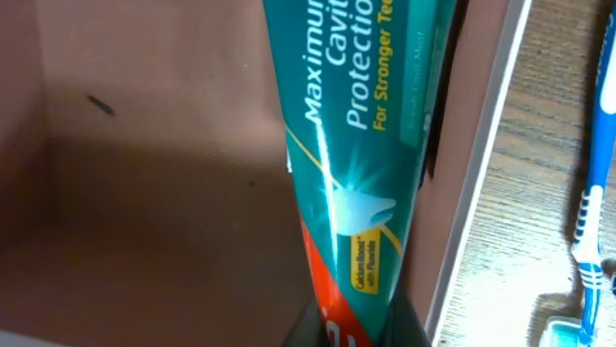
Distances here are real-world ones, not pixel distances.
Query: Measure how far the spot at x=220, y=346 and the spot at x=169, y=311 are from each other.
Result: 30 mm
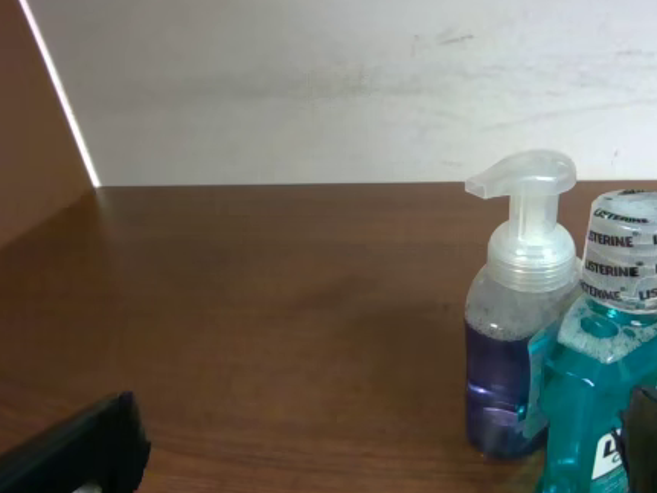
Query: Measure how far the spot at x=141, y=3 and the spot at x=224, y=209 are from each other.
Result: 263 mm
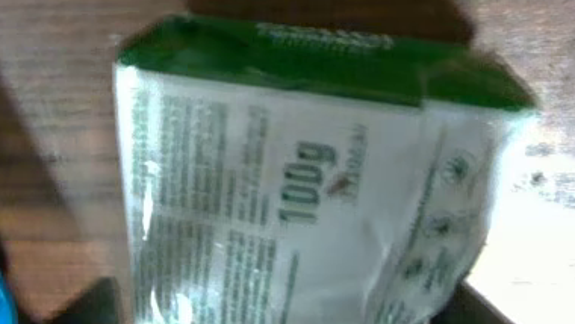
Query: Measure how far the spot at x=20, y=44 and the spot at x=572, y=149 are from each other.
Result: 102 mm
